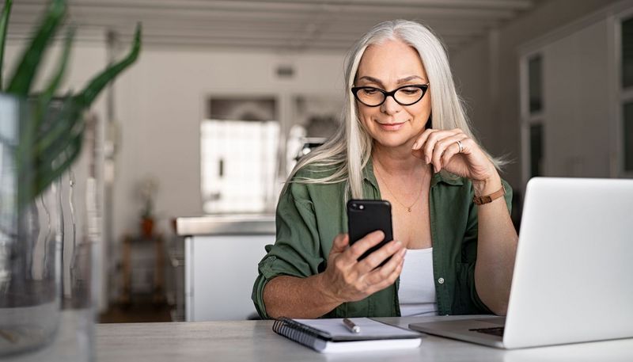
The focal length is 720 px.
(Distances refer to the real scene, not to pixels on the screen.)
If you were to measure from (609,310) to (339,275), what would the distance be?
455 mm

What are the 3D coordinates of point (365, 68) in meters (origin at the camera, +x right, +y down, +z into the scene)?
(0.12, -0.28, 1.78)

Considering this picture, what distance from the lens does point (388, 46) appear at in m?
1.78

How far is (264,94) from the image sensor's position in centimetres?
931

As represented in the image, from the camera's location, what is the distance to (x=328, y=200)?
1.80 m

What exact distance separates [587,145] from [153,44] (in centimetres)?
550

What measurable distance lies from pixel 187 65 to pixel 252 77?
84 cm

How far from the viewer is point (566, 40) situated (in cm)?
561

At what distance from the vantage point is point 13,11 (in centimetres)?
700

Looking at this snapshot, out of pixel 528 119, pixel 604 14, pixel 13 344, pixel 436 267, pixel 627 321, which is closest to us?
pixel 13 344

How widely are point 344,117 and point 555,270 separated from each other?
2.93 ft

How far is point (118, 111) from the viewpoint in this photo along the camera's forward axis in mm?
8891

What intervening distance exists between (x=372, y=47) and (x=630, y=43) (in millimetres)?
3679

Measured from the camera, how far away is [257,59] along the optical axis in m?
9.29

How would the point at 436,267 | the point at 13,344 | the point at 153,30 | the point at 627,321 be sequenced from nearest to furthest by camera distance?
the point at 13,344, the point at 627,321, the point at 436,267, the point at 153,30

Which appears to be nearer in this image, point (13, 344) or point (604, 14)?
point (13, 344)

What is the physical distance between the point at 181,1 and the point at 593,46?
3.71 metres

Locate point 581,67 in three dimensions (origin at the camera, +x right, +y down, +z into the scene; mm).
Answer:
(1990, -851, 5434)

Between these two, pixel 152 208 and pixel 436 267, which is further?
pixel 152 208

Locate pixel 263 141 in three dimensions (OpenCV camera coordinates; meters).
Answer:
(-0.69, -0.51, 9.37)

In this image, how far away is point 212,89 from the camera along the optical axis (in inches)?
363

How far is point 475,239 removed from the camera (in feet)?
5.99

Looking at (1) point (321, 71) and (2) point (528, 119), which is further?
(1) point (321, 71)
